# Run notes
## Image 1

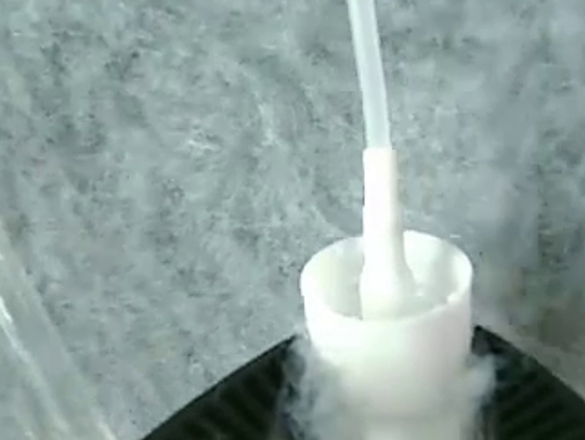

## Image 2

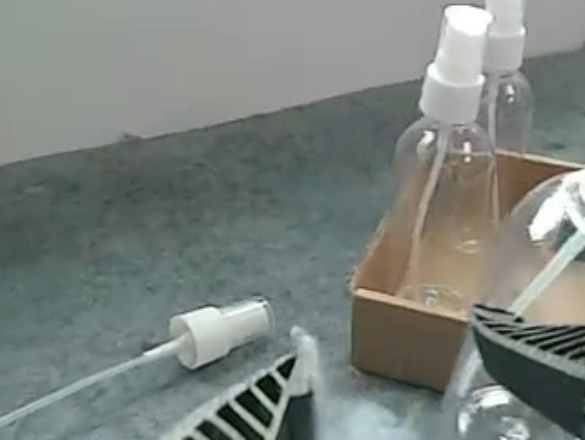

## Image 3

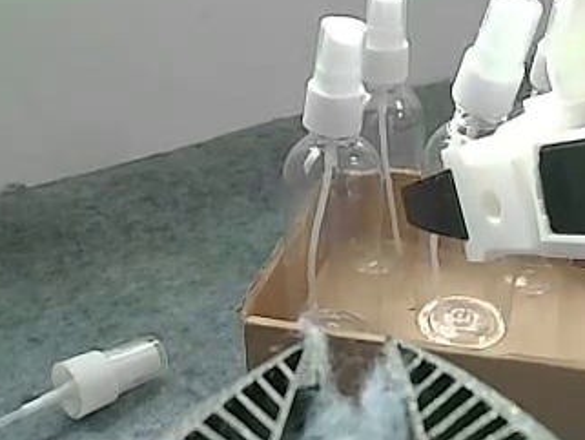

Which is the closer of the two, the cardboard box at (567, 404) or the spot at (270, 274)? Looks like the cardboard box at (567, 404).
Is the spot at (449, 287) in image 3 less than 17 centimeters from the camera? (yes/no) No.
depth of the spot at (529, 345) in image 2 The camera is 15.8 centimeters from the spot at (529, 345) in image 2.
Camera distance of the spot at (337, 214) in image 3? Roughly 33.4 centimeters.
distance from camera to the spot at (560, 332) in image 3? Maybe 37.0 centimeters.
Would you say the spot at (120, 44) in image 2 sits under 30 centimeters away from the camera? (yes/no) No.
